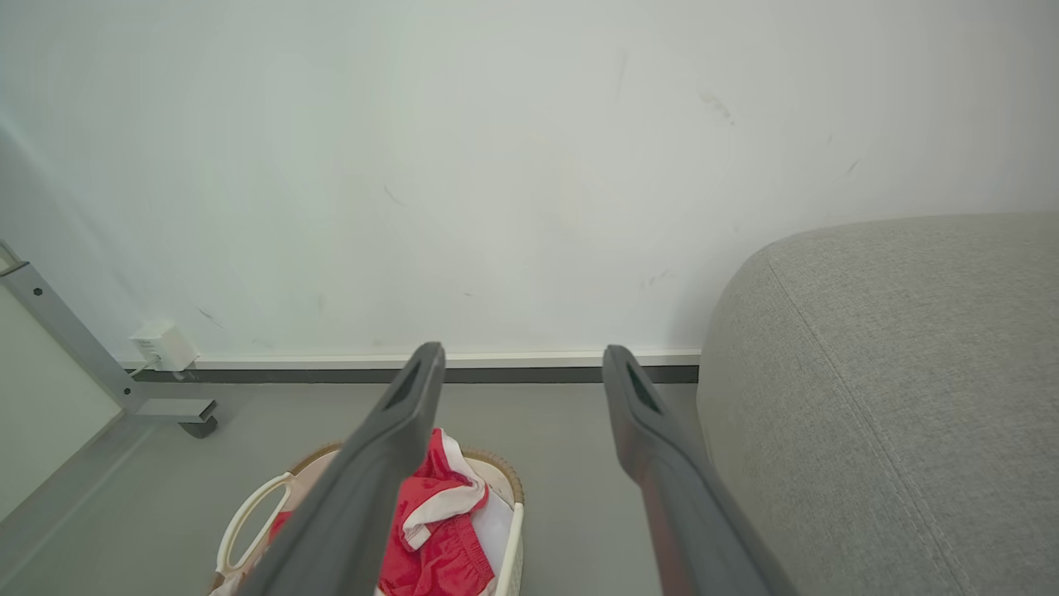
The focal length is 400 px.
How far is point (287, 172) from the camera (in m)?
0.569
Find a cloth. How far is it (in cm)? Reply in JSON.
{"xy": [435, 564], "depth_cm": 39.7}
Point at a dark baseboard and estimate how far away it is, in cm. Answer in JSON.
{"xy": [560, 373], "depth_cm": 72.5}
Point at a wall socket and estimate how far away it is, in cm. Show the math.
Position in the image: (160, 340)
Edges: (145, 325), (183, 369)
Span in the image = √((183 - 145)² + (369 - 325)²) = 58 px
Real span ≈ 11.5 cm
Depth = focal length × real span / span in the image = 400 × 11.5 / 58 = 79.3 cm
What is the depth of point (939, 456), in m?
0.190
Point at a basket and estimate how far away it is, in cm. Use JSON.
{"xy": [295, 481], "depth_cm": 47.8}
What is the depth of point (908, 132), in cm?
42.4
